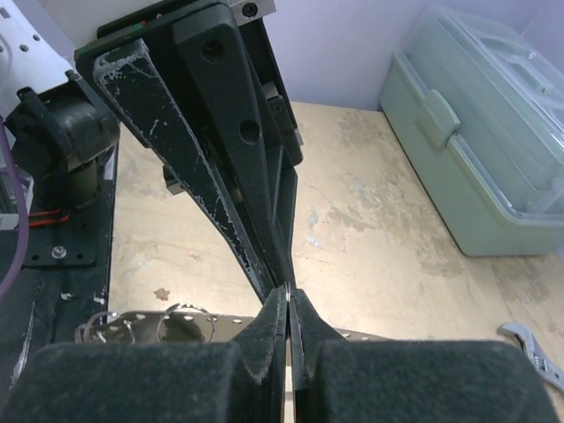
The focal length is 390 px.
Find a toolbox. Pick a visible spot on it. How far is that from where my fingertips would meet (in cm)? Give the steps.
Where the fingertips would meet: at (289, 284), depth ≈ 14.8 cm
Toolbox: at (530, 165), depth ≈ 48.2 cm
Ahead = object depth − fingertip depth = 48.2 − 14.8 = 33.4 cm
Right of the fingertips ≈ 30.1 cm
Down from the fingertips ≈ -8.9 cm
Straight-line distance = √(ahead² + right² + down²) = √(33.4² + 30.1² + (-8.9)²) = 45.8 cm
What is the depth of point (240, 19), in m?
0.15
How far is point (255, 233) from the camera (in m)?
0.17
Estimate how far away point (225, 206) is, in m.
0.16
